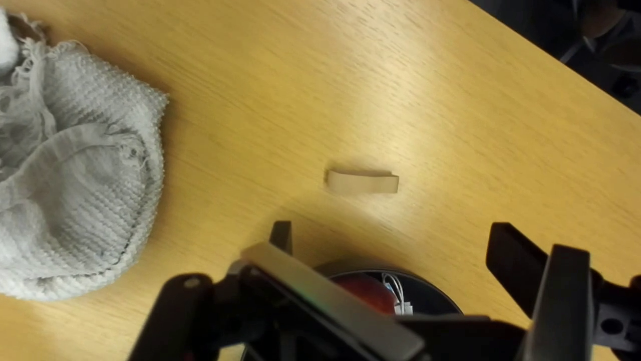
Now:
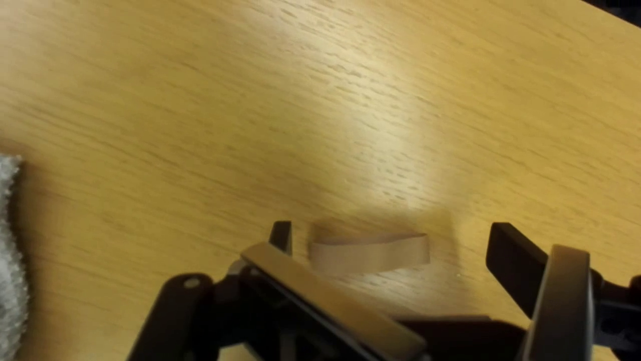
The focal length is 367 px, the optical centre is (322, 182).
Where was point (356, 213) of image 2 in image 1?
[358, 157]
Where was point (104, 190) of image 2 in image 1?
[212, 120]
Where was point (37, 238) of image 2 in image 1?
[170, 143]
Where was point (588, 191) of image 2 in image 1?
[505, 166]
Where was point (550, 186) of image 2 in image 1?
[481, 159]
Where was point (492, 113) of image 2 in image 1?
[454, 107]
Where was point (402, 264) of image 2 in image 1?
[380, 191]
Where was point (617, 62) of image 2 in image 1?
[542, 86]
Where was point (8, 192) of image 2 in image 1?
[163, 114]
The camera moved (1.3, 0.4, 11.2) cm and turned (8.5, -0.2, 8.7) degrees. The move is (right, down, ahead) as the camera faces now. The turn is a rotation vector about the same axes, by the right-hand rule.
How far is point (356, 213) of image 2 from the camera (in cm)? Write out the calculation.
In image 1: (358, 157)
Lens distortion: small
With the camera's turn undone = (358, 157) rotated by (-8.5, 0.2, -8.7) degrees = (359, 206)
Parallax in y = 206 - 213 = -7 px, too small to triangulate
Estimated depth ≈ 17.9 cm
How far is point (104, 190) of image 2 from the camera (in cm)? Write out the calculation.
In image 1: (212, 120)
Lens distortion: small
With the camera's turn undone = (212, 120) rotated by (-8.5, 0.2, -8.7) degrees = (211, 192)
Parallax in x = 211 - 104 = 107 px
Pixels from centre = 211 - 322 = -111 px
Depth = (focal length * move right - pixels from centre * move ahead) / parallax = (367 * 1.3 - (-111) * 11.2) / 107 = (477.1 - (-1243.2)) / 107 = 1720.3 / 107 = 16.1 cm
